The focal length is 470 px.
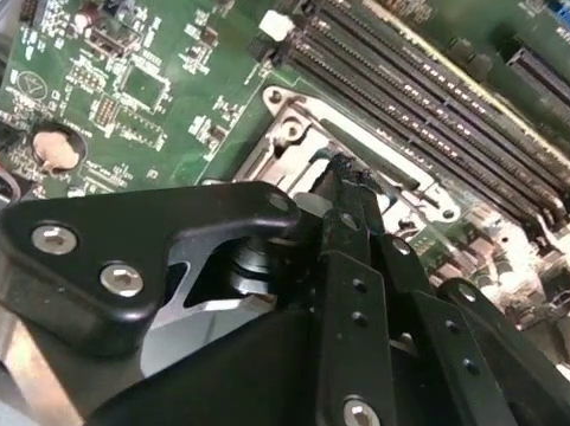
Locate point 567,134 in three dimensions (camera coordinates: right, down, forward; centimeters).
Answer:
(11.2, -3.1, 18.0)

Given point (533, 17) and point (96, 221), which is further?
point (533, 17)

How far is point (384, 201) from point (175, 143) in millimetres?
94

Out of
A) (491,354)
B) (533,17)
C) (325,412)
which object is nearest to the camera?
(325,412)

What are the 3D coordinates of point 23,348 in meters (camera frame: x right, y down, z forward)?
(-0.038, 0.020, 0.070)

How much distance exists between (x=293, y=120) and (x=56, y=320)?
0.133 meters

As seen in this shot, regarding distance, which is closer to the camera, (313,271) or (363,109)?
(313,271)

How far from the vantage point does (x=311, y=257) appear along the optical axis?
0.113 meters

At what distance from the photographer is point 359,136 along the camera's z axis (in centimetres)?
19.1

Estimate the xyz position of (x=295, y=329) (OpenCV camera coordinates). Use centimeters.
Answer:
(0.2, 2.0, 8.2)

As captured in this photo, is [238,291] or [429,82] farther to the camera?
[429,82]

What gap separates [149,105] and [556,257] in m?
0.198

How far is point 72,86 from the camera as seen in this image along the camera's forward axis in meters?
0.199

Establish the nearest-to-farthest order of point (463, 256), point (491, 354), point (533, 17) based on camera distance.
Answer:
point (491, 354) < point (533, 17) < point (463, 256)

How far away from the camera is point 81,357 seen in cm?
6.9

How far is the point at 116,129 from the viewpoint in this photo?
20.9 cm

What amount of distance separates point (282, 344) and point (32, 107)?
0.183 meters

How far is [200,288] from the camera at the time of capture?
0.105m

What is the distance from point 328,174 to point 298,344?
8.3 centimetres

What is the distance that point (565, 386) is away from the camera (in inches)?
3.60

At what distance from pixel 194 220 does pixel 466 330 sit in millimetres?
58

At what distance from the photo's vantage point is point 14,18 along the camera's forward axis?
0.655 feet

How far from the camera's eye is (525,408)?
89mm
